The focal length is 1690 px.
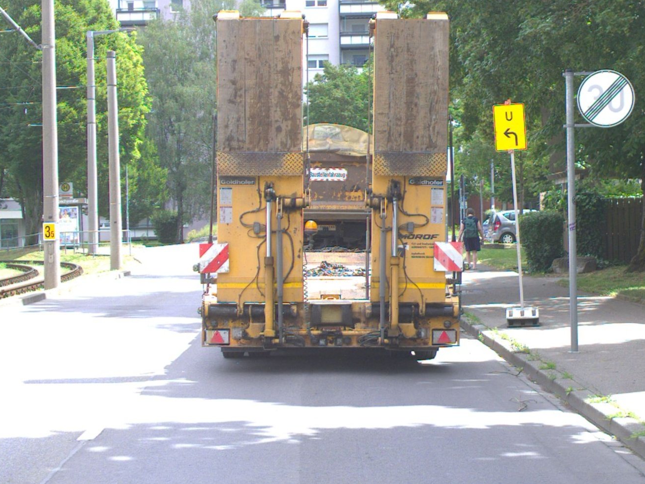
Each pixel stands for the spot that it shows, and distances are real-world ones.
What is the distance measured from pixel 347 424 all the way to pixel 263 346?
11.6ft

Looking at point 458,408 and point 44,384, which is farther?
point 44,384

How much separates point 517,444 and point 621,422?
3.47ft

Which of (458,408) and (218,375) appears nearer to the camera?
(458,408)

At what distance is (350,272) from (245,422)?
701 centimetres

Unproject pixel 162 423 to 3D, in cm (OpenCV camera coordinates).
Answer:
(-120, 135, 1270)

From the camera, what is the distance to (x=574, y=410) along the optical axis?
45.3ft

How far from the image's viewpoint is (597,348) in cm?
1838

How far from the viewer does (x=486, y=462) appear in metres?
10.7

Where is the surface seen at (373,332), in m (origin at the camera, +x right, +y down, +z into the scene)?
(0.49, 0.86, 16.14)

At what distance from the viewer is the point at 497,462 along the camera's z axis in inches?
421

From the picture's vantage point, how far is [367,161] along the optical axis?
27007mm

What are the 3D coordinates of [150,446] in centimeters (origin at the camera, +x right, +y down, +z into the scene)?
(-115, 137, 1136)

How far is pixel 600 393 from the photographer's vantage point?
1417cm

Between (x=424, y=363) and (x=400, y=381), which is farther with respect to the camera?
(x=424, y=363)

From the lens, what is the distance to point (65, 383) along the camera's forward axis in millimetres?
16067

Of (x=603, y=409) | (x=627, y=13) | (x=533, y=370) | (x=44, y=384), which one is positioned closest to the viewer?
(x=603, y=409)

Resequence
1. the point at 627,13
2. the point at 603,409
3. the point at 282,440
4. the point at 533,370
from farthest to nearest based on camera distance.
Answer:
1. the point at 627,13
2. the point at 533,370
3. the point at 603,409
4. the point at 282,440

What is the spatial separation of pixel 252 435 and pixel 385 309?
4.20m

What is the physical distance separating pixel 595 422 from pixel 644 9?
12916mm

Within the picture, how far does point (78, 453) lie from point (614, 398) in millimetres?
4632

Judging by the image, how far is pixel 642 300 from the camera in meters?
27.2

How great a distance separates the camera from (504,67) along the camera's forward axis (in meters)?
26.4
